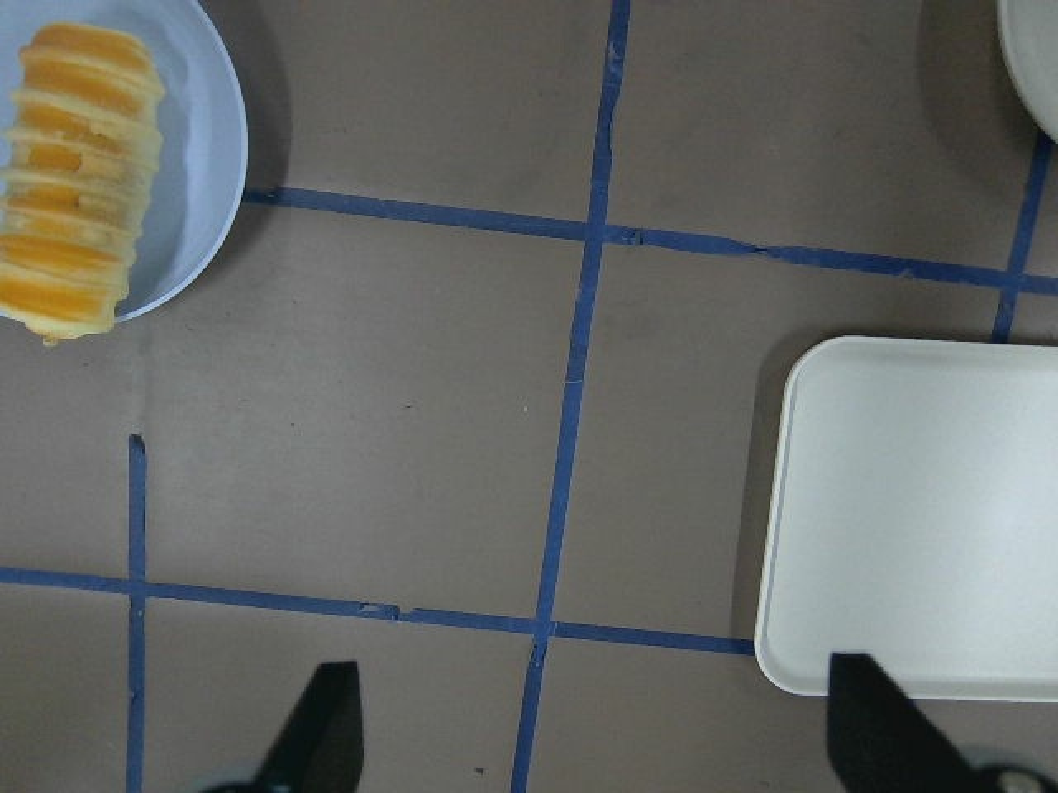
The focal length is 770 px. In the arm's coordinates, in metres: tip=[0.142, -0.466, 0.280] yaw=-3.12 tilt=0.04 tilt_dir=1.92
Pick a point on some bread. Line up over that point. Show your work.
Bread: pixel (86, 139)
Spot straight below the gripper: (547, 423)
Error right in the picture: about -0.219 m
Error up in the picture: about 0.154 m
Picture right, in the arm's axes = (cos(yaw), sin(yaw)) = (cos(-3.12), sin(-3.12)) = (-1.000, -0.022)
Picture up, in the arm's axes = (-sin(yaw), cos(yaw)) = (0.022, -1.000)
Move = error right * picture right + error up * picture up = -0.219 * (-1.000, -0.022) + 0.154 * (0.022, -1.000) = (0.222, -0.149) m
Goal = tip + move = (0.142, -0.466) + (0.222, -0.149) = (0.364, -0.615) m
Length of the move = sqrt(0.222^2 + (-0.149)^2) = 0.267 m
Lined up before moving (within 0.02 m)? 0.267 >= 0.02, so no
